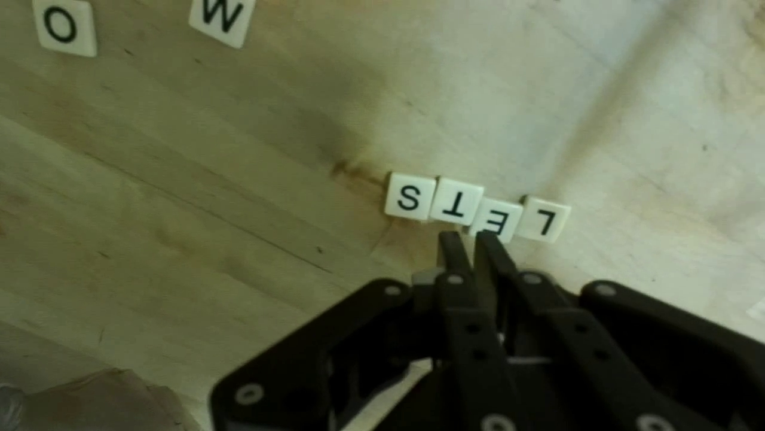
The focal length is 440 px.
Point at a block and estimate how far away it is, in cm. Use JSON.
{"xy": [64, 23], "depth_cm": 15.4}
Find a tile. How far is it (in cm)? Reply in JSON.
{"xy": [458, 195], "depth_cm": 18.0}
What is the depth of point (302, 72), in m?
0.162
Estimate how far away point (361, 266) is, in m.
0.203
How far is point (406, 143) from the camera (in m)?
0.174
